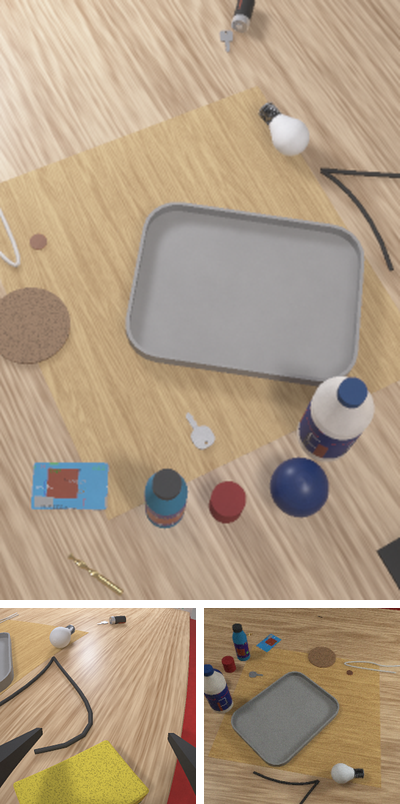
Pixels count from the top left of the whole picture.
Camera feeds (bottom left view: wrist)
1. I want to know how far the sponge seen at 79,793 is from the camera. Use centimetres. Leave out the unit.
13.8
2. distance from camera to the battery seen at 117,620 in centimetres? Leave out the unit.
50.4
3. Of the bulb seen at 61,636 and the point at 49,714, which lies nearer to the camera?
point at 49,714
4. Range to the point at 161,677 in centimetres? Leave out the unit.
31.7
5. Hey, which is nearer the camera, the point at 39,695 or the point at 134,734?
point at 134,734
6. Tell me how much more distant the point at 6,666 is than the point at 171,685. Use centimetres. Leave out the unit.
4.5
7. Find the depth of the point at 47,714. Use centimetres. Leave out the unit.
25.5
